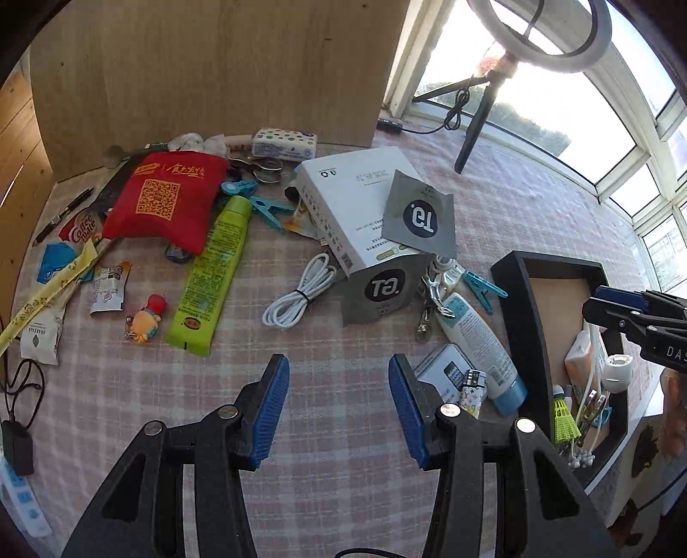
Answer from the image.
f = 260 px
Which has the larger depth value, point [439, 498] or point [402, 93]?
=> Point [402, 93].
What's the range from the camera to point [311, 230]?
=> Around 25.2 centimeters.
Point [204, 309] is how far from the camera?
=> Around 20.6 centimeters.
